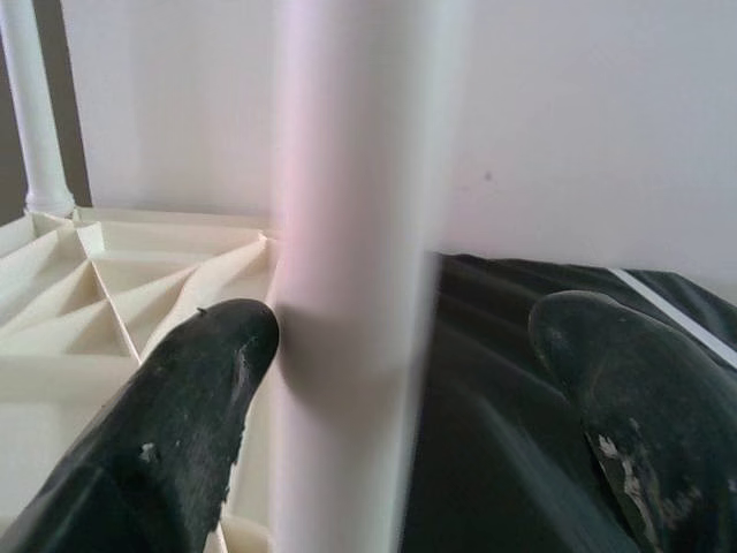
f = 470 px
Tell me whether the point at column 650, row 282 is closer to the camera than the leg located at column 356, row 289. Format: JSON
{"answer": false}
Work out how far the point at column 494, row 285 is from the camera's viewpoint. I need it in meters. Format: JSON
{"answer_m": 0.557}
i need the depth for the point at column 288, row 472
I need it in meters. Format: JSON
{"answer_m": 0.110}
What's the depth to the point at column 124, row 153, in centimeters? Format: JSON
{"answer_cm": 55.7}
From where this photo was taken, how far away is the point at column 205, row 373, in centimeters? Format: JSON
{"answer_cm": 6.8}
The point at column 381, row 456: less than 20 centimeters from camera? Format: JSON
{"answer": true}
